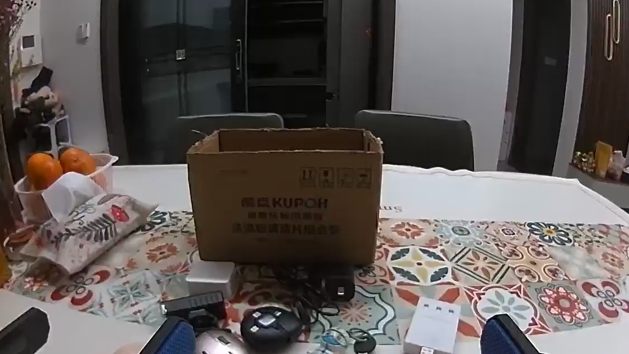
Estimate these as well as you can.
To turn away from the white charger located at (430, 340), should the wrist camera pan left or right?
=> left
Would you need to subtract from the white charger's x-coordinate to reach the centre's x?
=> yes
